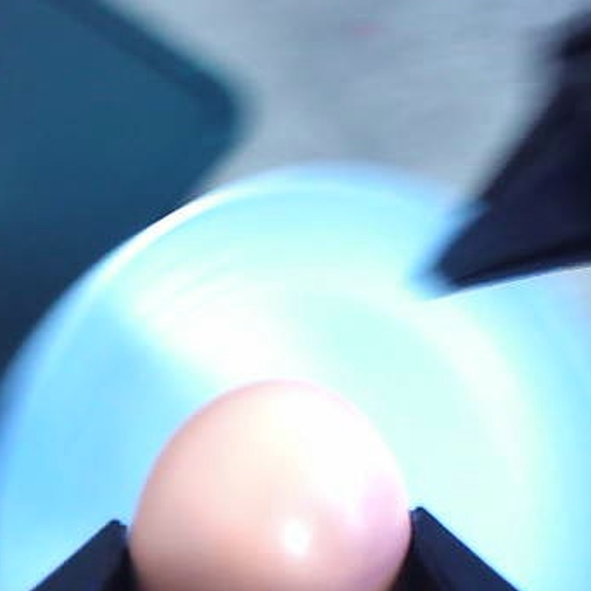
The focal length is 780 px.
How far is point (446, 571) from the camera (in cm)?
8.8
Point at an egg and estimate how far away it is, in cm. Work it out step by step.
Position in the image: (270, 527)
Opposite edges: (133, 565), (401, 565)
Size in the image = 401 − 133 = 268 px
Physical size ≈ 3.4 cm
Depth = focal length × physical size ÷ size in the image = 780 × 3.4 ÷ 268 = 9.9 cm
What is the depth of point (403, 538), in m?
0.102
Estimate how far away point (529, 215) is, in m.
0.224
